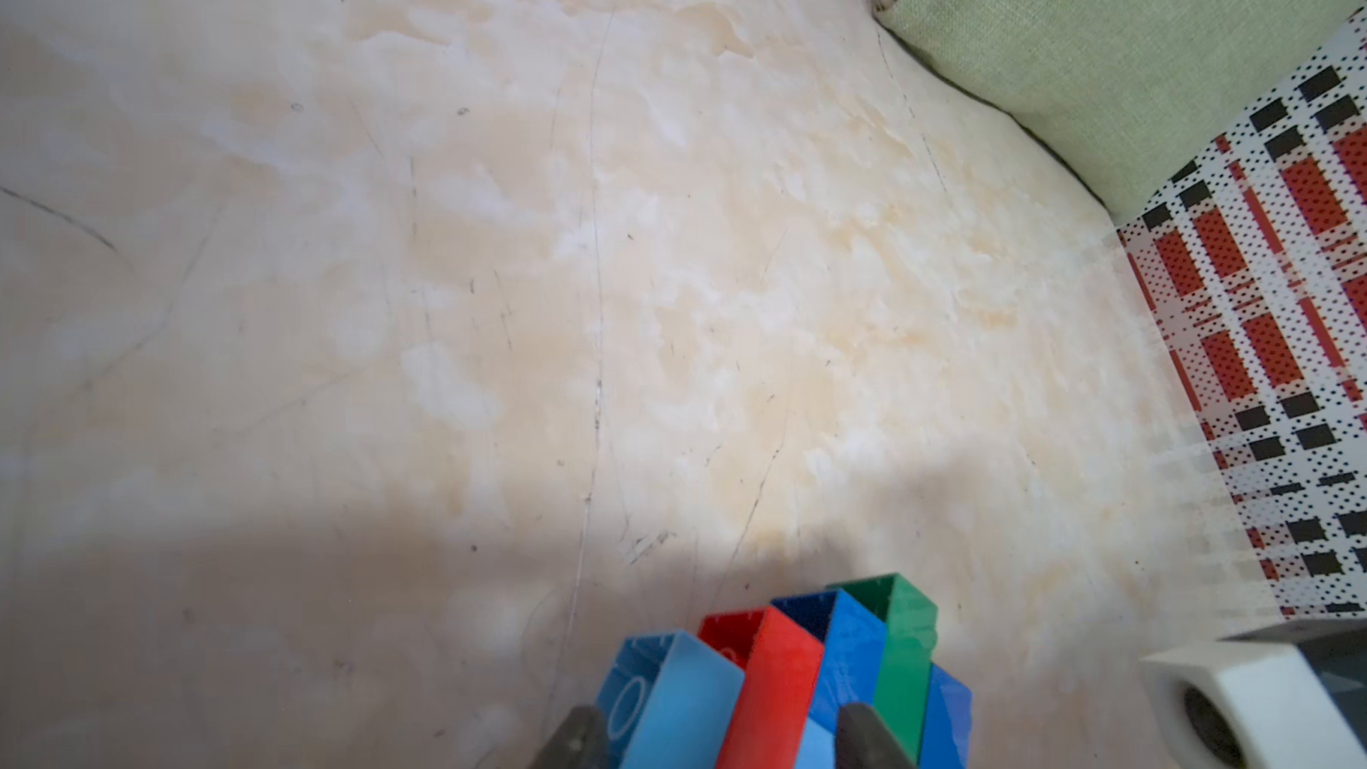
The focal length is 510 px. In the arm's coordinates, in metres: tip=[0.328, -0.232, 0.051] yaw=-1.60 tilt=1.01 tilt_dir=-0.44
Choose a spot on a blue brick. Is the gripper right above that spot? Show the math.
Blue brick: pixel (668, 696)
Going straight down, the gripper lands at: (692, 729)
Offset right in the picture ≈ -0.005 m
Offset up in the picture ≈ 0.006 m
Picture right, in the arm's axes = (cos(yaw), sin(yaw)) = (cos(-1.60), sin(-1.60)) = (-0.029, -1.000)
Picture up, in the arm's axes = (-sin(yaw), cos(yaw)) = (1.000, -0.029)
Move = offset right × picture right + offset up × picture up = -0.005 × (-0.029, -1.000) + 0.006 × (1.000, -0.029) = (0.006, 0.005) m
Target = tip + move = (0.328, -0.232) + (0.006, 0.005) = (0.334, -0.227) m
Distance to move = √(0.006² + 0.005²) = 0.008 m
Lined up (within 0.02 m)? 0.008 < 0.02, so yes
